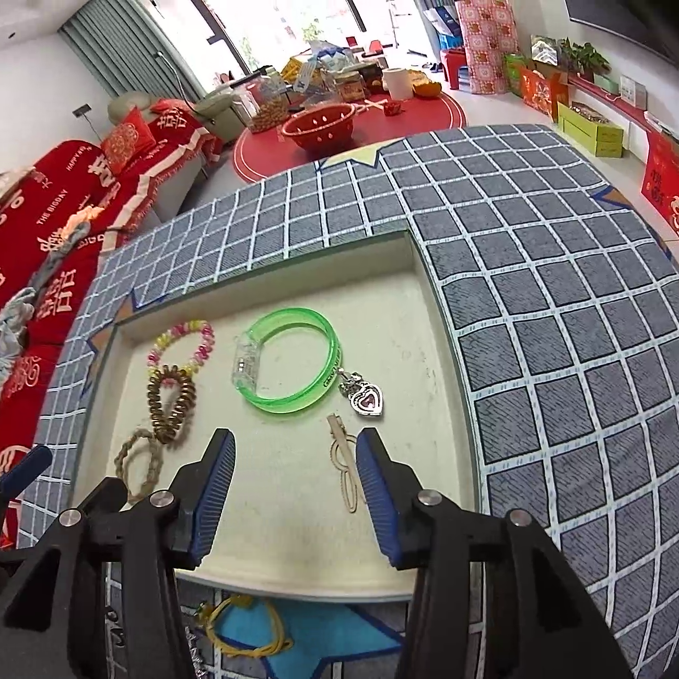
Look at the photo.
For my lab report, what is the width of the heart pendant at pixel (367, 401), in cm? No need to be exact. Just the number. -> 2
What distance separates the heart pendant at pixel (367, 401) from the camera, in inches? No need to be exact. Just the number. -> 7
